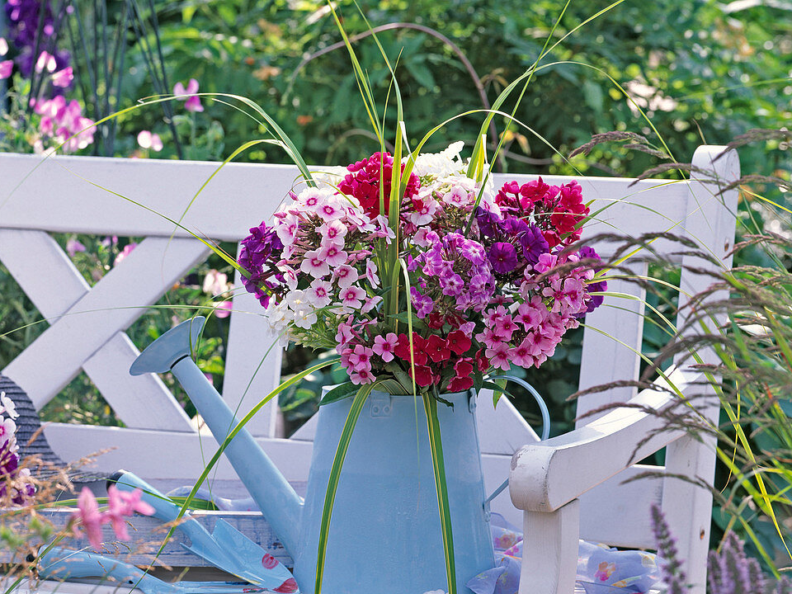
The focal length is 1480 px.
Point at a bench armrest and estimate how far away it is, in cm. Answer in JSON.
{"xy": [605, 443], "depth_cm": 132.6}
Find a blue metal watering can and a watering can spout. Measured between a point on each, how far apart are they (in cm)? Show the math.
Blue metal watering can: at (366, 489), depth ≈ 140.1 cm
Watering can spout: at (223, 426), depth ≈ 150.6 cm
Gap in the image plane ≈ 15.5 cm
Depth gap = 150.6 − 140.1 = 10.5 cm
Straight-line distance = √(gap in the image plane² + depth gap²) = √(15.5² + 10.5²) = 18.7 cm
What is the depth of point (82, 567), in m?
1.47
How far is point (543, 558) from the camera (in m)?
1.28
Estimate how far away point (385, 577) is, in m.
1.40
